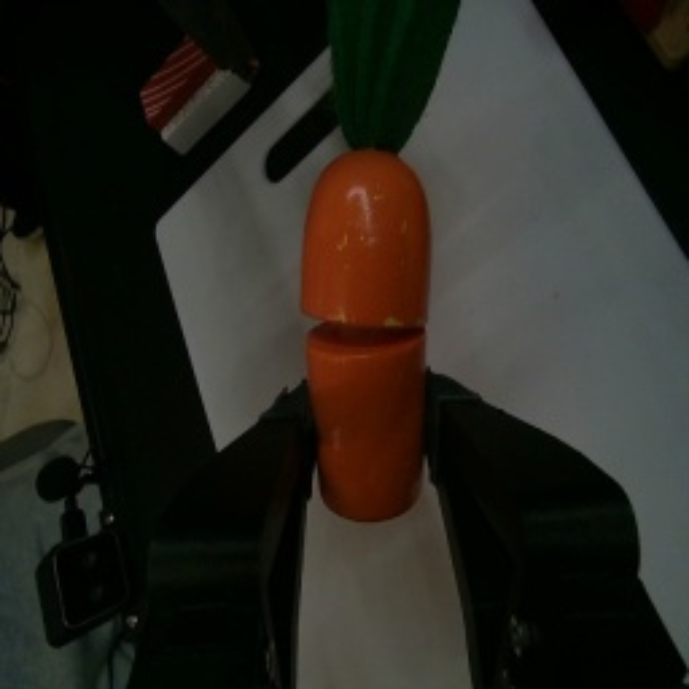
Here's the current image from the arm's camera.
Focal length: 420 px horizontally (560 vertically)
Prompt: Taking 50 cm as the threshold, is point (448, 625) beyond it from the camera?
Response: No

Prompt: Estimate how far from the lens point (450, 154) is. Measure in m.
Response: Point (450, 154) sits about 0.253 m away.

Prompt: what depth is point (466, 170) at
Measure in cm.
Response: Depth: 24.8 cm.

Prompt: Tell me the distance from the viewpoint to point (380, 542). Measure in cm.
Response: Roughly 23.8 cm.

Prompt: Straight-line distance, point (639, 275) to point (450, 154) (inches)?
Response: That's roughly 4.4 in.

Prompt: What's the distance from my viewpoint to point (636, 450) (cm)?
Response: It's 20.0 cm away.

